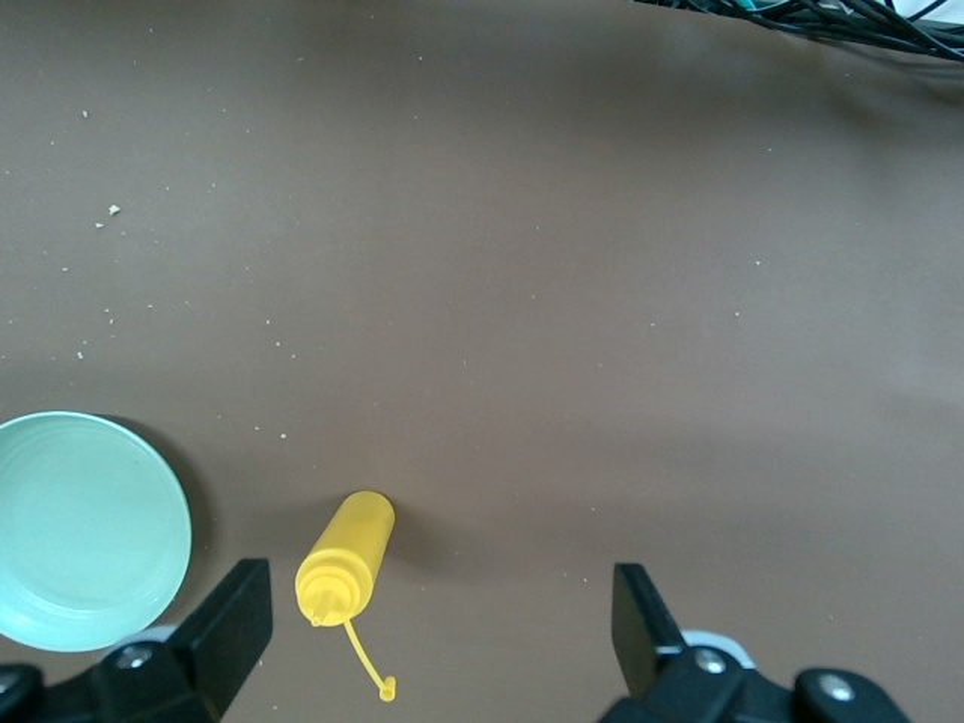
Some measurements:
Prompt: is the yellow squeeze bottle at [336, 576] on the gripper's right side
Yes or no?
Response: no

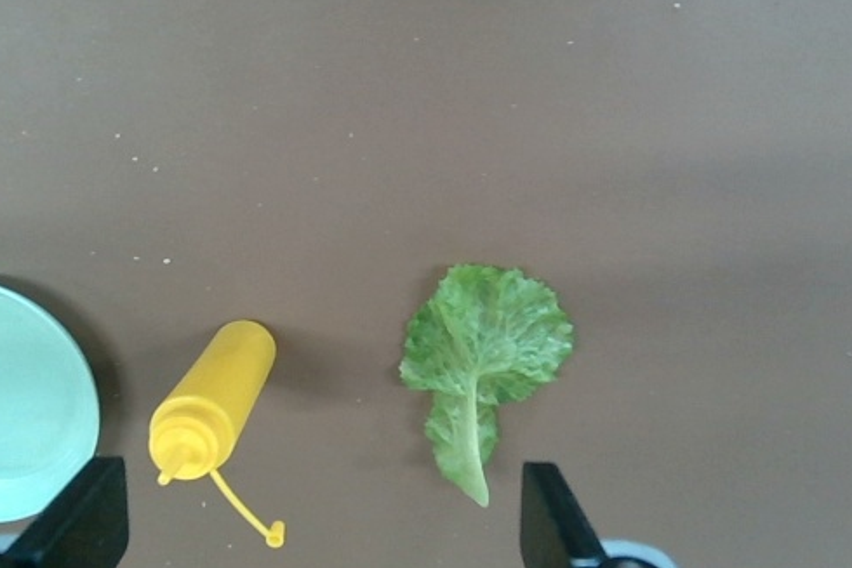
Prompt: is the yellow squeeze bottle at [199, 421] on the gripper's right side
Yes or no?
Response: no

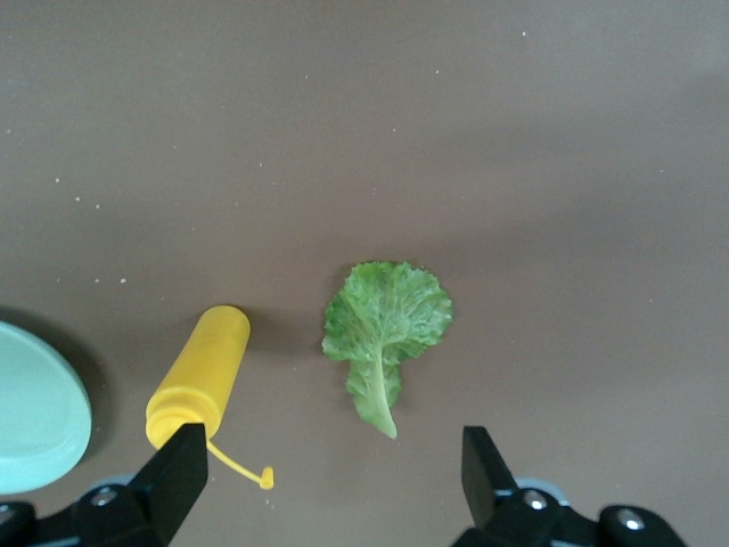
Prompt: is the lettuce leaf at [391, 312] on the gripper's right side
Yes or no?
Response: yes

